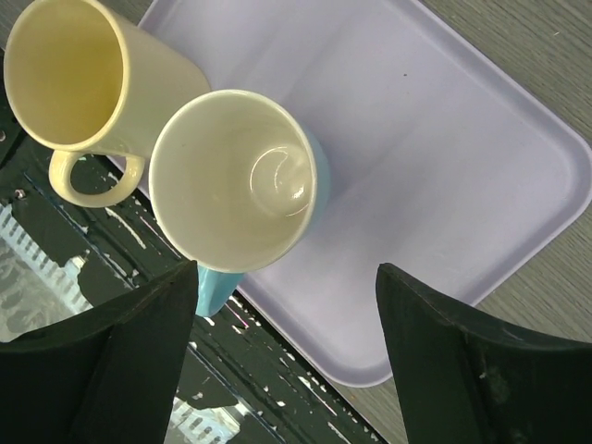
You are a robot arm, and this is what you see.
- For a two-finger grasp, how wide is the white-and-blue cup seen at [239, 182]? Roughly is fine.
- Just about 0.08 meters.
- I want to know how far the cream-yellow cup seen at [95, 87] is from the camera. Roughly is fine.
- Estimated at 0.23 meters.
